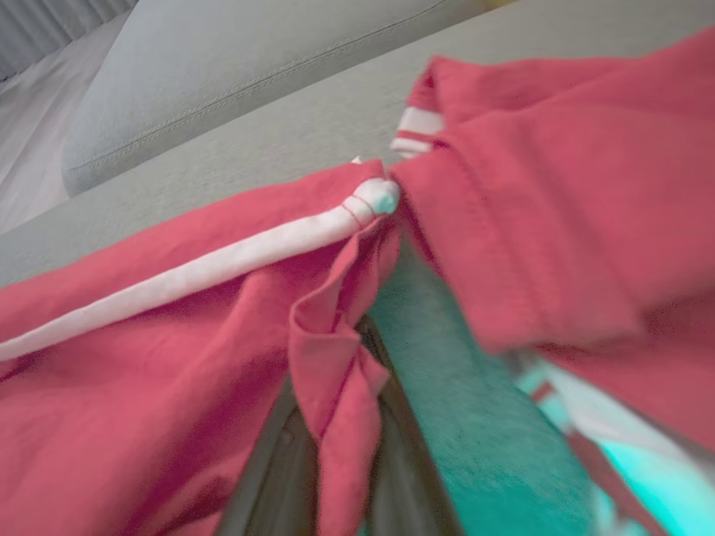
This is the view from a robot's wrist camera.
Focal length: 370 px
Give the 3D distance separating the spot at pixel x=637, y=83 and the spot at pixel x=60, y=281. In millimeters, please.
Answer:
189 millimeters
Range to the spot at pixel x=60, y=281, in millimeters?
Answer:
118 millimeters
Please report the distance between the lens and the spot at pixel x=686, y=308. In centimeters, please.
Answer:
8.0 centimeters
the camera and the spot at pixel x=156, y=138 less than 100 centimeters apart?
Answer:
yes
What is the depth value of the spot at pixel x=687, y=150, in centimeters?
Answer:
8.7 centimeters
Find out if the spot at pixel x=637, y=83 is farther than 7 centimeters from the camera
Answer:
yes
